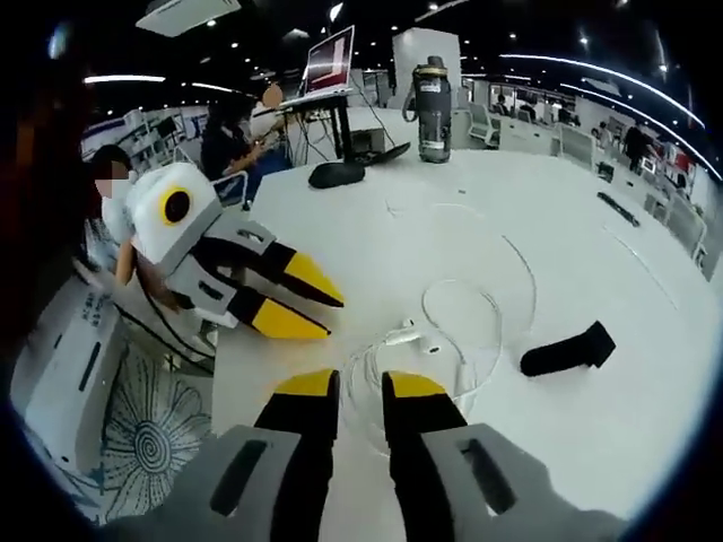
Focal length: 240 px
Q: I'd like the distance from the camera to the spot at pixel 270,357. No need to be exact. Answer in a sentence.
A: The depth is 15 centimetres.
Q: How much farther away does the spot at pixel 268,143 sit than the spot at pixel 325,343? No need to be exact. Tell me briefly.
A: 133 centimetres.
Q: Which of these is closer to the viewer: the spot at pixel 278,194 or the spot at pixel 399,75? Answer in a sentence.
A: It looks like the spot at pixel 278,194 is nearer.
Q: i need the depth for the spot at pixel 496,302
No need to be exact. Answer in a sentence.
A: It's roughly 17 centimetres from the lens.
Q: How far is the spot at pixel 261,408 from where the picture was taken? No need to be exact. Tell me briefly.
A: 12 centimetres, roughly.
